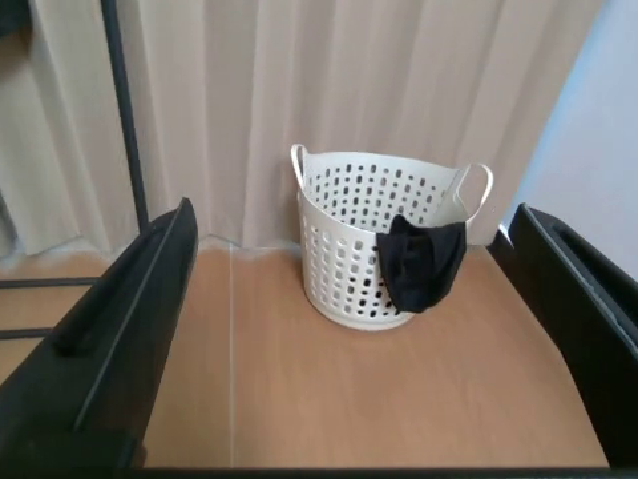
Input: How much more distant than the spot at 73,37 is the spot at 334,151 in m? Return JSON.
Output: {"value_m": 0.25}
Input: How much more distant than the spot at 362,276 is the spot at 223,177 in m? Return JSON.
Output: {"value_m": 0.20}
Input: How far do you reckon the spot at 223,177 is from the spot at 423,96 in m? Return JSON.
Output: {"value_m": 0.55}
